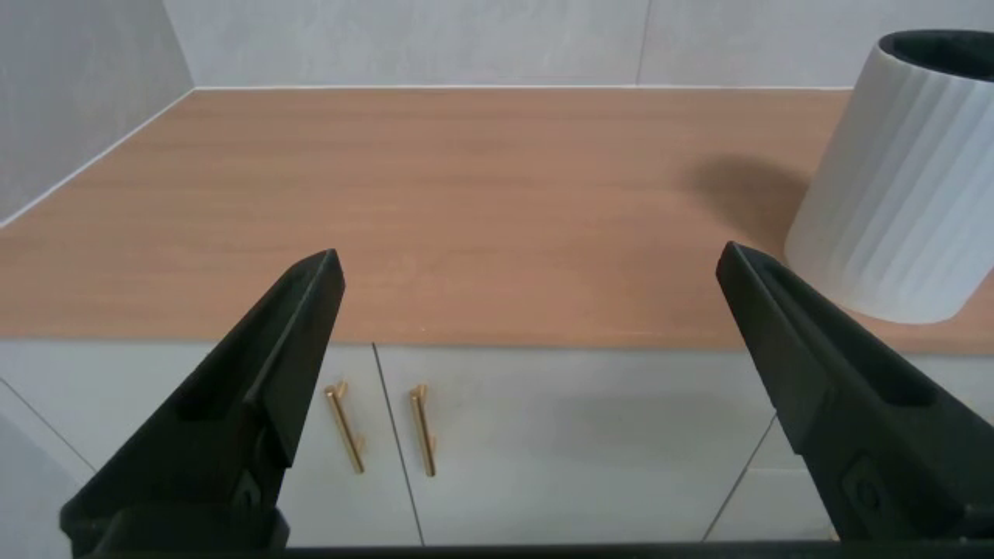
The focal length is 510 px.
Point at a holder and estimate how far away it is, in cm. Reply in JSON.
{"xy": [917, 185], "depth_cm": 35.5}
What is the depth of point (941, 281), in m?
0.390
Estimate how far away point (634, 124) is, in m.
0.745
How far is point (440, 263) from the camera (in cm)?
48.7
